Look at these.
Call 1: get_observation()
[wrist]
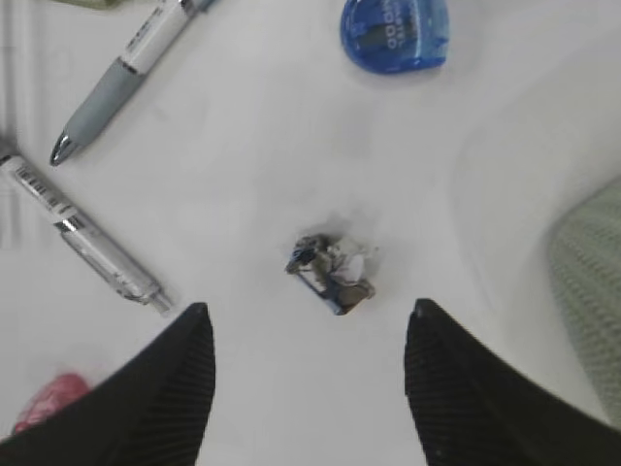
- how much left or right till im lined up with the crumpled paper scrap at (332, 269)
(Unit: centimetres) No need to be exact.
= right 1
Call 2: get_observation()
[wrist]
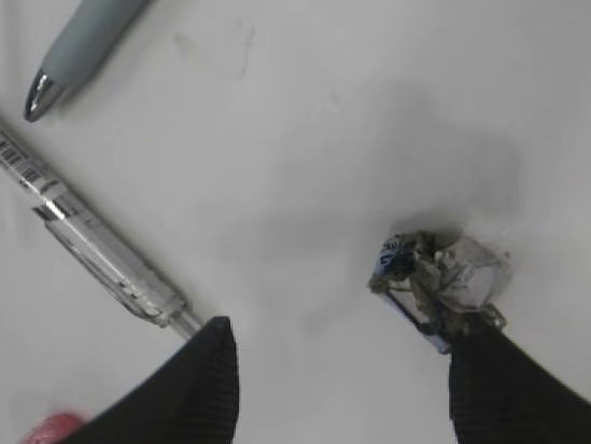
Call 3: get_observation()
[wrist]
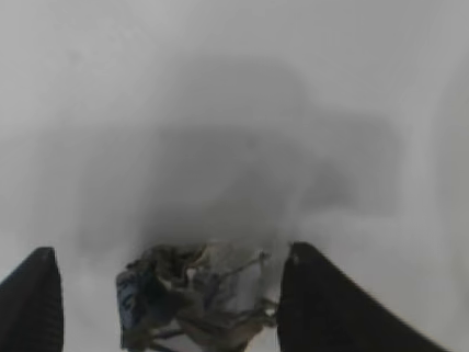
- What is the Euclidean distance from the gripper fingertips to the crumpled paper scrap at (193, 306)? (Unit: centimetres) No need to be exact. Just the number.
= 1
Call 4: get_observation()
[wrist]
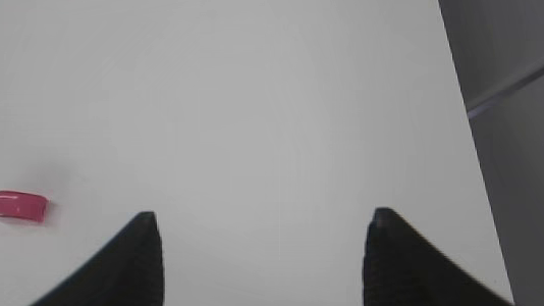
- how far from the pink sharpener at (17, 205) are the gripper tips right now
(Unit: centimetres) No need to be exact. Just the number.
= 30
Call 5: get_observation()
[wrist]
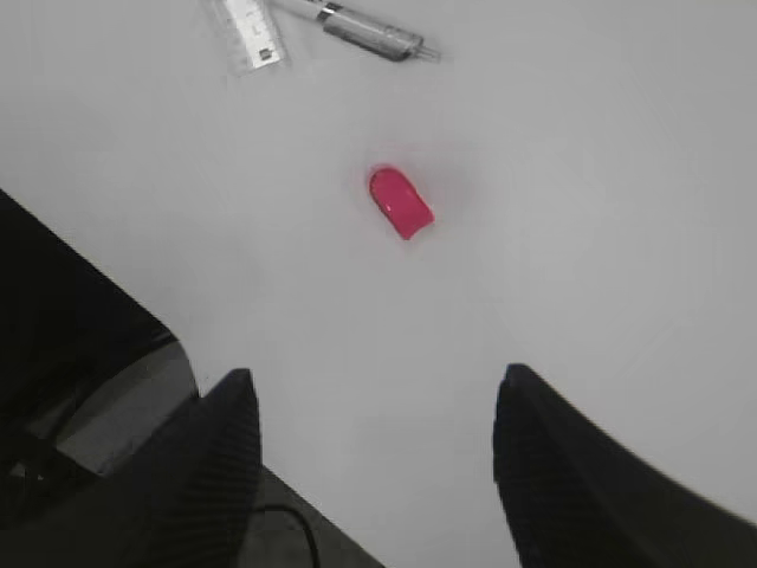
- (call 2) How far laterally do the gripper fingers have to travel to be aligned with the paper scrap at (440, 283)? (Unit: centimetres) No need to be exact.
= right 3
